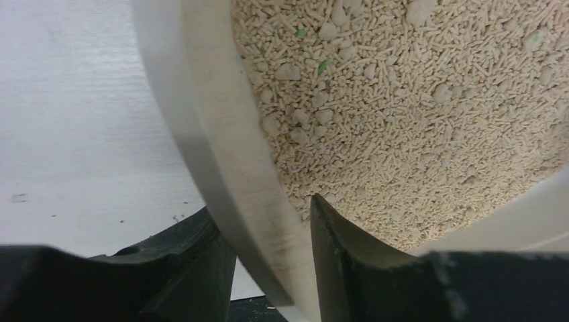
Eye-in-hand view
The z-distance from the camera to the surface at (247, 84) is 129 mm.
Between the surface at (245, 296) and the surface at (350, 157), the nearer to the camera turns out to be the surface at (350, 157).
In terms of distance to the camera, between the surface at (431, 223) and the surface at (412, 161) the larger belongs to the surface at (431, 223).
The depth at the surface at (123, 182) is 164 mm.
From the viewpoint of this photo, the surface at (183, 294) is 66 mm away.
